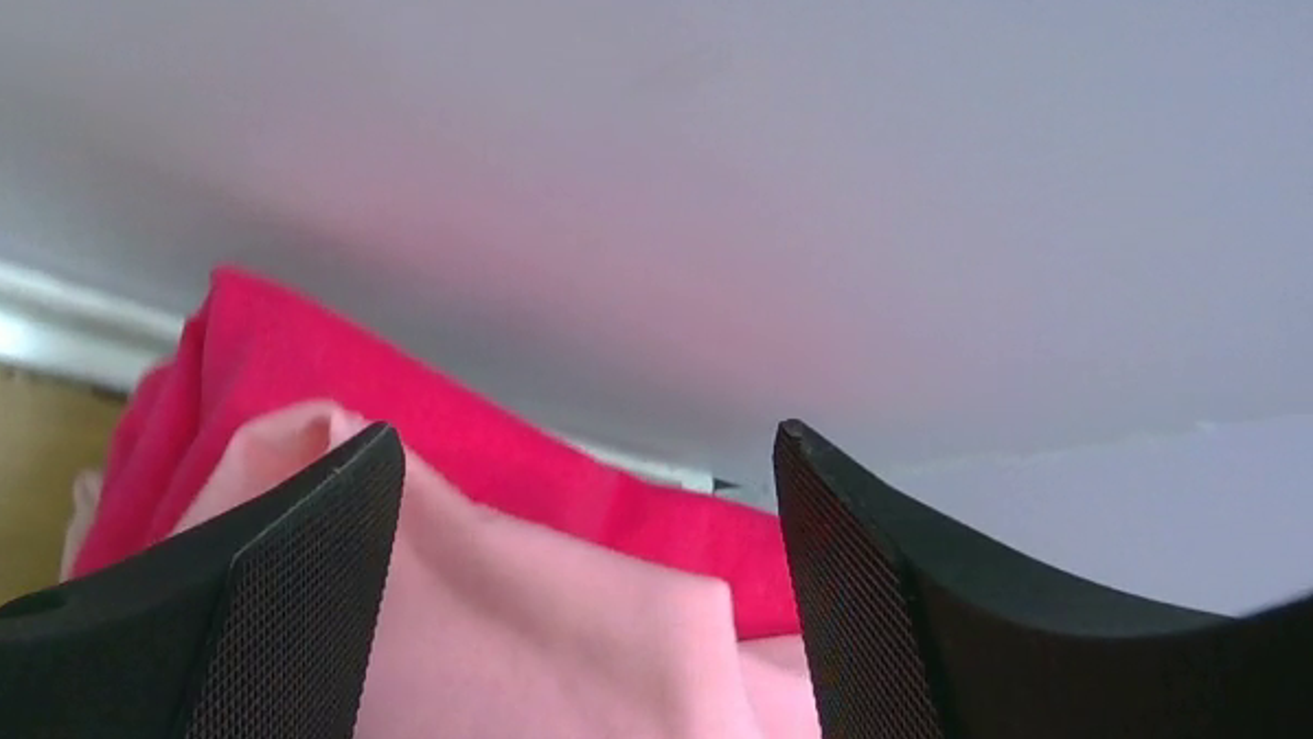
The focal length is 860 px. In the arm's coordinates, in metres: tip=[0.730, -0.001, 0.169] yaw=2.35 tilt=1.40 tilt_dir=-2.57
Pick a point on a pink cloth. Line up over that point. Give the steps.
Pink cloth: pixel (564, 696)
Spot straight below the gripper: (444, 480)
Gap right in the image: about 0.025 m
Gap up in the image: about -0.040 m
Image right, in the arm's axes = (cos(yaw), sin(yaw)) = (cos(2.35), sin(2.35)) = (-0.703, 0.711)
Image up, in the arm's axes = (-sin(yaw), cos(yaw)) = (-0.711, -0.703)
Move = gap right * image right + gap up * image up = 0.025 * (-0.703, 0.711) + (-0.040) * (-0.711, -0.703) = (0.011, 0.046) m
Goal = tip + move = (0.730, -0.001) + (0.011, 0.046) = (0.741, 0.045) m
Length of the move = sqrt(0.011^2 + 0.046^2) = 0.047 m
Lined up already (within 0.02 m)? 0.047 >= 0.02, so no
